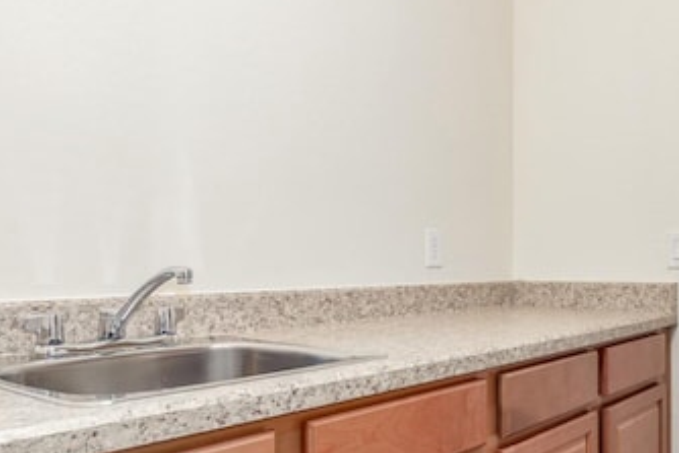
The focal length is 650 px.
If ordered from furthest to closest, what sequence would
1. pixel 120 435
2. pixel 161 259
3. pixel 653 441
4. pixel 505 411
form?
1. pixel 653 441
2. pixel 161 259
3. pixel 505 411
4. pixel 120 435

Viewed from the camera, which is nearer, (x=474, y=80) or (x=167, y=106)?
(x=167, y=106)

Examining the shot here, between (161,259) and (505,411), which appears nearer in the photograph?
(505,411)

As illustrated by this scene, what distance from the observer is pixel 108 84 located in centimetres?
142

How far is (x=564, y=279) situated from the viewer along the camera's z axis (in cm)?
219

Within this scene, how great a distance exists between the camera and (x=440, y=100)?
2.12 meters

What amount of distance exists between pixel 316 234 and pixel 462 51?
2.96ft

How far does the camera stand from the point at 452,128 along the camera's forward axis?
2154 mm

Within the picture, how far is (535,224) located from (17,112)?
1629 mm

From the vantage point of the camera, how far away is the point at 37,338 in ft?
4.19

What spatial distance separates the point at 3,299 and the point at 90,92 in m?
0.42

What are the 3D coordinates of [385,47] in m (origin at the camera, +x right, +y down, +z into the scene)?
(0.14, -0.53, 1.95)

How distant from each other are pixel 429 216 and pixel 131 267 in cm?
95

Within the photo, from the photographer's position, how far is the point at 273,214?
1.67 metres

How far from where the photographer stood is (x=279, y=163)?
66.4 inches

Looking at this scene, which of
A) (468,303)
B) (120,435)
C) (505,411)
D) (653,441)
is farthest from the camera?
(468,303)

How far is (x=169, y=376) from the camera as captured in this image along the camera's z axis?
1.36 metres

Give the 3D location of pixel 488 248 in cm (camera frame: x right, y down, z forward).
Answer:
(53, 8, 225)

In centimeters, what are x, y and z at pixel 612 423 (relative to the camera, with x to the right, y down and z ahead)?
(71, 52, 160)

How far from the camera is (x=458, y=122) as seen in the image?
7.15 ft

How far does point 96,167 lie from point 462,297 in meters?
1.17

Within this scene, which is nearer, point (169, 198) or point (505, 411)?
point (505, 411)

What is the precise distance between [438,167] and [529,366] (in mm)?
923
